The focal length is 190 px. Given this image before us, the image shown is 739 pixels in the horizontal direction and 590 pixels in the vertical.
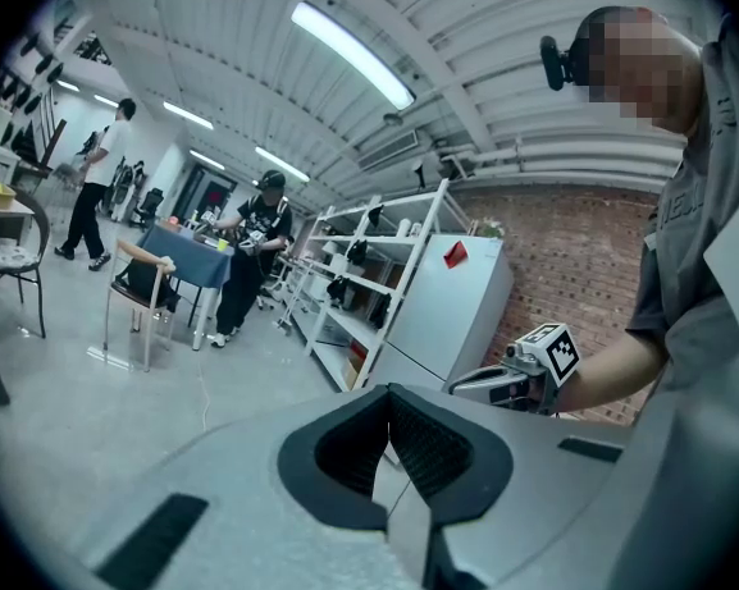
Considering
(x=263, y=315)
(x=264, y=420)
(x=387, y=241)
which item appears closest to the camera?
(x=264, y=420)

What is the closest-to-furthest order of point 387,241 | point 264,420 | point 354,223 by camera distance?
point 264,420 < point 387,241 < point 354,223

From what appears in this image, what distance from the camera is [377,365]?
4.494ft

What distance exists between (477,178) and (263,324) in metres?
3.08

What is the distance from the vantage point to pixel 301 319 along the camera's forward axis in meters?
2.50

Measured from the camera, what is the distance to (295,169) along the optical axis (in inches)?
137.29

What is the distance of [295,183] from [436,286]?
540.1 centimetres

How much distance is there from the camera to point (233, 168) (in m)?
4.88

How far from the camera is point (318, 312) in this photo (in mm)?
2284

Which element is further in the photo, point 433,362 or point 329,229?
point 329,229

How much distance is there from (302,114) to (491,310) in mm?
3509

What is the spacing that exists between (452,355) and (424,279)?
1.774 feet

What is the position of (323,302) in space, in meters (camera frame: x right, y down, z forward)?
(-0.536, 0.091, 2.225)

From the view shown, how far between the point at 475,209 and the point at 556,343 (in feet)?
6.94

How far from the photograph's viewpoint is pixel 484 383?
0.717ft

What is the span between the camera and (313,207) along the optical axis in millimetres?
5288

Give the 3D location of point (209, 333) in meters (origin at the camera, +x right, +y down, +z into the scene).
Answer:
(-1.520, 0.372, 1.553)

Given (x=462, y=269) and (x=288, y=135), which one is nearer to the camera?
(x=462, y=269)

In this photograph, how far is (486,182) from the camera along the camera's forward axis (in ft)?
5.74

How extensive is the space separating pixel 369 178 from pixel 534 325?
3070 mm

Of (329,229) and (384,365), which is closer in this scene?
(384,365)

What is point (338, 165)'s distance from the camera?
11.222 feet

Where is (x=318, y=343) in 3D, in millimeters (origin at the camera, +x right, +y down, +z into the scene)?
(-585, 556, 2149)
